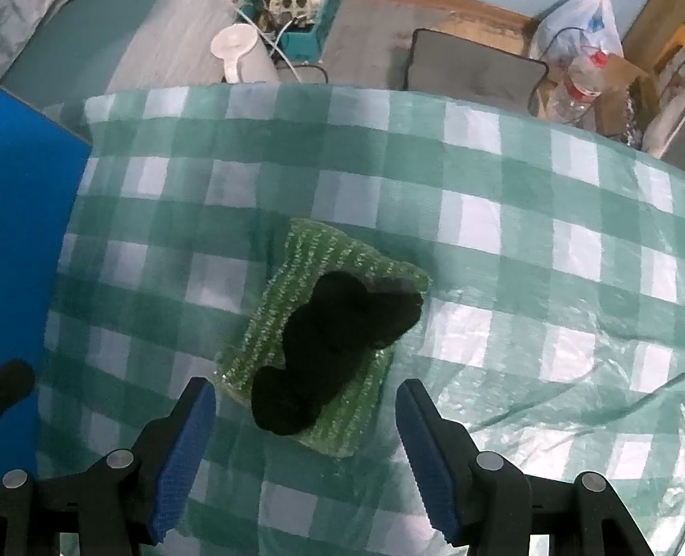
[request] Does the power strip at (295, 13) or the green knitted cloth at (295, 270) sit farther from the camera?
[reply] the power strip
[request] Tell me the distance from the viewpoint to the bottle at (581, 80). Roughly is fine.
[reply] 70 cm
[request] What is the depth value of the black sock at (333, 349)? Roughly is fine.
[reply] 15 cm
